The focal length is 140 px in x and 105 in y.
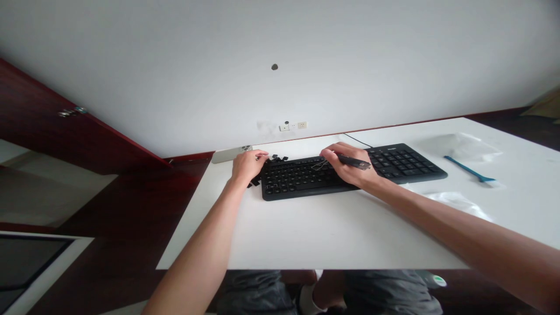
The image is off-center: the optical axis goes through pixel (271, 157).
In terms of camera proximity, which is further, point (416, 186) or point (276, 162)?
point (276, 162)

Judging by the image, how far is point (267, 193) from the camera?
0.351 m

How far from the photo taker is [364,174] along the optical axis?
26.4cm

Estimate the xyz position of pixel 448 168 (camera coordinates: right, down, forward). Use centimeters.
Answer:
(41.1, 3.5, 31.5)

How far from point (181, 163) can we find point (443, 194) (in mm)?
2262

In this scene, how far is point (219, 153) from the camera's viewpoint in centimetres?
53.2

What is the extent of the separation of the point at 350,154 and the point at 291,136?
1247 millimetres

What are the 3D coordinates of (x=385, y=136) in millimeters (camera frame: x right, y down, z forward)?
(370, -90, 446)

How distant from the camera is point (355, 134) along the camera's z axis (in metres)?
0.482

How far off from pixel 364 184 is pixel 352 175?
1.43 inches

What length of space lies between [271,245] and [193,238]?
0.147 meters

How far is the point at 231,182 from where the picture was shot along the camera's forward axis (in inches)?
12.23

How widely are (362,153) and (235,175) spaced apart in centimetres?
28.9

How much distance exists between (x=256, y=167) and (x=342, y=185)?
0.725 feet

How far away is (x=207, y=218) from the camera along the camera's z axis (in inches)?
10.66

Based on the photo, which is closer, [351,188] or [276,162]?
[351,188]

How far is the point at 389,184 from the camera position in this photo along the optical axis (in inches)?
10.16

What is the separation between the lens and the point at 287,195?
33.6 centimetres

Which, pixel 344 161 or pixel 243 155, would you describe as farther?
pixel 243 155

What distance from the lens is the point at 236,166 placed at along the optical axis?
1.138 feet

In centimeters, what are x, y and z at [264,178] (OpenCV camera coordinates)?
(-2.4, 8.0, 38.9)
